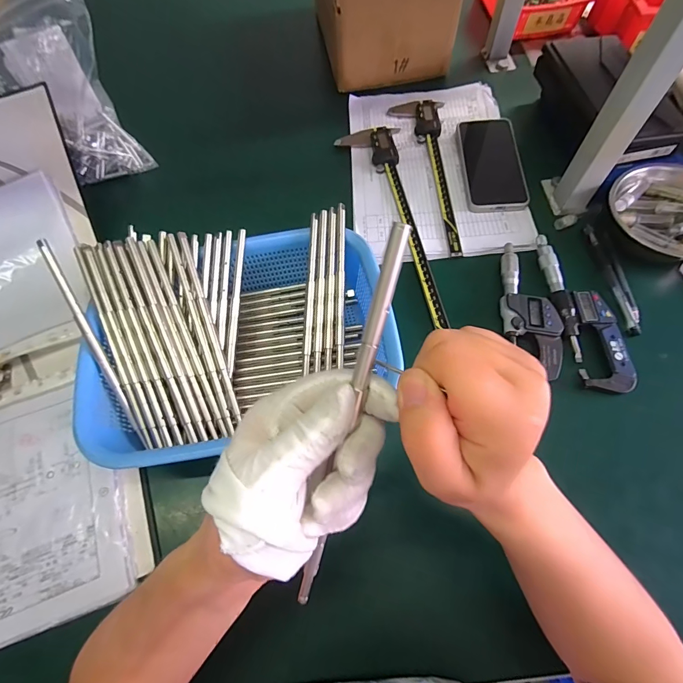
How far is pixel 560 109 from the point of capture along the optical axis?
511 millimetres

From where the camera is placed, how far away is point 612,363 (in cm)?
37.3

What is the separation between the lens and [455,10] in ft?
1.644

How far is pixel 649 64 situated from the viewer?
1.018 ft

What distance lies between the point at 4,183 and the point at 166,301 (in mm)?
317

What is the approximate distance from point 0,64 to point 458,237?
629 mm

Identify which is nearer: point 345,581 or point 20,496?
point 345,581

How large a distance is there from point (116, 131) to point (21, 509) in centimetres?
47.9

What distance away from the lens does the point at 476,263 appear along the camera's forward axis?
445 millimetres

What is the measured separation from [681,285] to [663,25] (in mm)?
258

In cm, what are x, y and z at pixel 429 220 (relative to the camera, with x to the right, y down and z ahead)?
(10.9, -15.1, 47.2)

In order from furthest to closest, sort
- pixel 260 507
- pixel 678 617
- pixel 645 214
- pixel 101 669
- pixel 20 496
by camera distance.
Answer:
pixel 645 214, pixel 20 496, pixel 678 617, pixel 101 669, pixel 260 507

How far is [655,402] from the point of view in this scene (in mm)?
357

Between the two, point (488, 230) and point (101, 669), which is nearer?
point (101, 669)

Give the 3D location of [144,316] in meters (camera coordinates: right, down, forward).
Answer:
(-0.187, -0.023, 0.362)

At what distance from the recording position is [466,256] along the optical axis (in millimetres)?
447

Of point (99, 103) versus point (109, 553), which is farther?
point (99, 103)

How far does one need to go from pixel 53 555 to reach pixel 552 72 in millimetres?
770

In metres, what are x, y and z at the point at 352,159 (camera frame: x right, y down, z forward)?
(0.015, -0.251, 0.523)

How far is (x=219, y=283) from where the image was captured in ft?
1.268

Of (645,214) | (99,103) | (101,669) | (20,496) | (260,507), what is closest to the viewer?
(260,507)

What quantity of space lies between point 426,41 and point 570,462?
1.865ft

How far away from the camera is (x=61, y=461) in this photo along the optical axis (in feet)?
1.214
